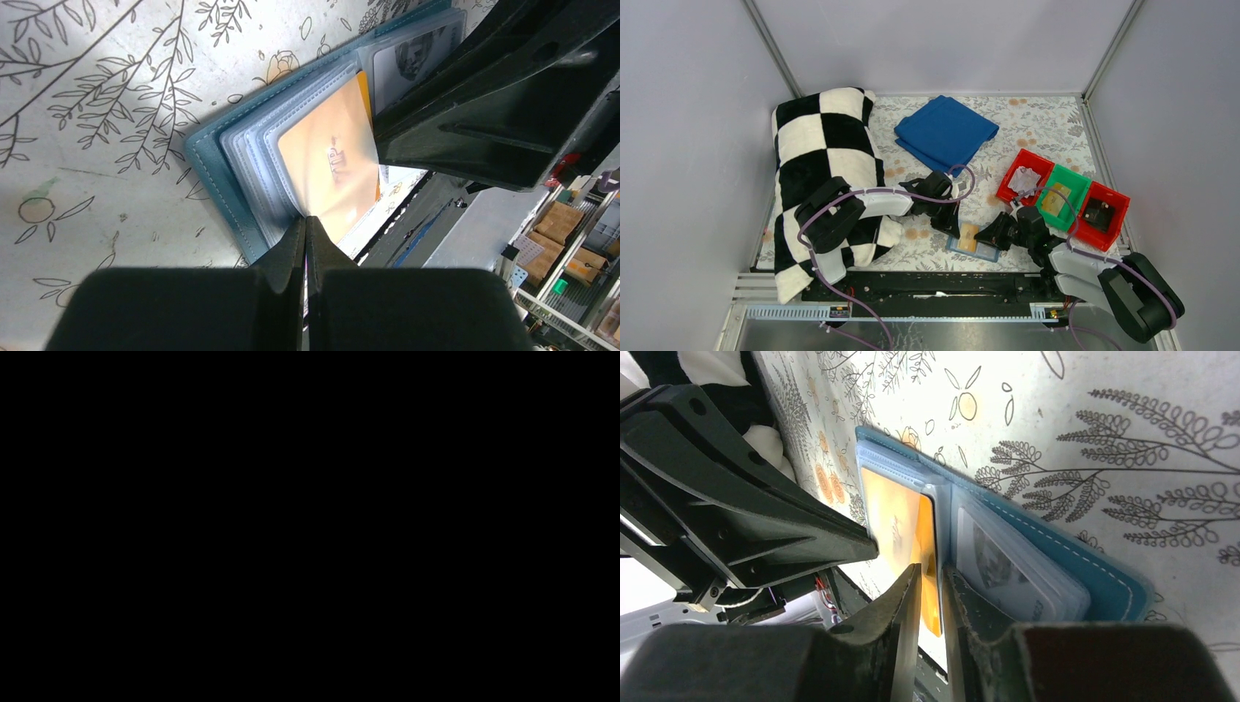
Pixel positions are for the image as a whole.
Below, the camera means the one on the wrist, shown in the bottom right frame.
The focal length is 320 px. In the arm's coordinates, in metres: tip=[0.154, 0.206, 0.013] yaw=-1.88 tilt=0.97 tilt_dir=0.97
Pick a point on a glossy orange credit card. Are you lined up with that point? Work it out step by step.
Glossy orange credit card: pixel (901, 526)
Going straight down, the gripper lands at: (931, 568)
Error right in the image ≈ -0.020 m
Error up in the image ≈ 0.014 m
Image right, in the arm's axes = (cos(yaw), sin(yaw)) = (cos(-1.88), sin(-1.88)) = (-0.304, -0.953)
Image up, in the arm's axes = (-sin(yaw), cos(yaw)) = (0.953, -0.304)
Move = error right × image right + error up × image up = -0.020 × (-0.304, -0.953) + 0.014 × (0.953, -0.304) = (0.019, 0.015) m
New position = tip + move = (0.154, 0.206) + (0.019, 0.015) = (0.173, 0.221) m
Distance to move = √(0.019² + 0.015²) = 0.024 m
Lined up (within 0.02 m)? 0.024 ≥ 0.02, so no
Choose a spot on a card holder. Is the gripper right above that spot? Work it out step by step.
Card holder: pixel (1058, 542)
Going straight down, the gripper lands at: (931, 568)
Error right in the image ≈ 0.052 m
Error up in the image ≈ 0.044 m
Image right, in the arm's axes = (cos(yaw), sin(yaw)) = (cos(-1.88), sin(-1.88)) = (-0.304, -0.953)
Image up, in the arm's axes = (-sin(yaw), cos(yaw)) = (0.953, -0.304)
Move = error right × image right + error up × image up = 0.052 × (-0.304, -0.953) + 0.044 × (0.953, -0.304) = (0.026, -0.063) m
New position = tip + move = (0.154, 0.206) + (0.026, -0.063) = (0.180, 0.143) m
Distance to move = √(0.026² + (-0.063)²) = 0.068 m
Lined up (within 0.02 m)? 0.068 ≥ 0.02, so no
